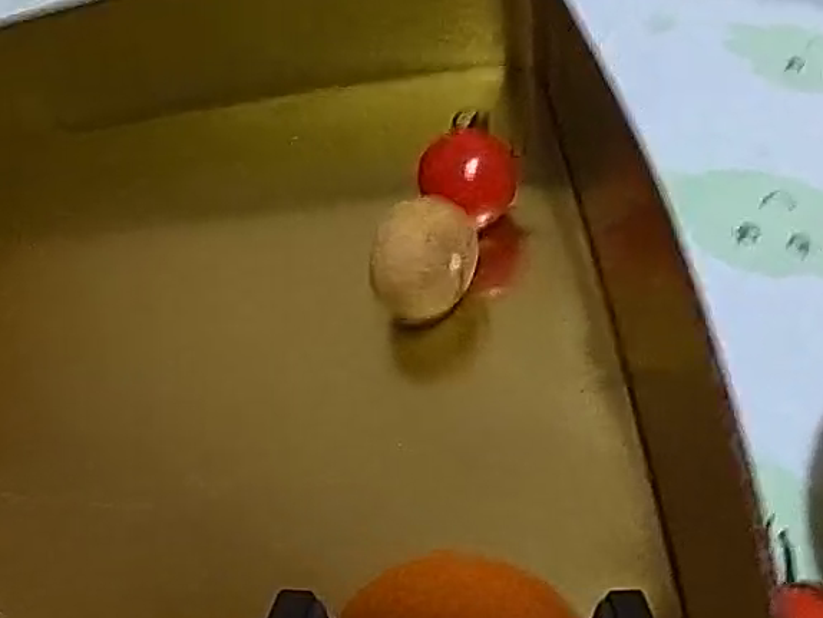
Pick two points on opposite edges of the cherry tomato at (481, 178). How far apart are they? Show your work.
Physical span ≈ 2.6 cm
Edges: (430, 144), (512, 200)
Span in pixels = √((512 − 430)² + (200 − 144)²) = 99 px
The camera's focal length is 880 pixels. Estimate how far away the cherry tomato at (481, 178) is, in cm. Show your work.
Depth = focal length × physical span / span in pixels = 880 × 2.6 / 99 = 23.1 cm
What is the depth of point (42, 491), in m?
0.191
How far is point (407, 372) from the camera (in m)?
0.205
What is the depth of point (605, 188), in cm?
20.0
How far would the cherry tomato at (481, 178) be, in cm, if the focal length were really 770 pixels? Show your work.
Depth = focal length × physical span / span in pixels = 770 × 2.6 / 99 = 20.2 cm
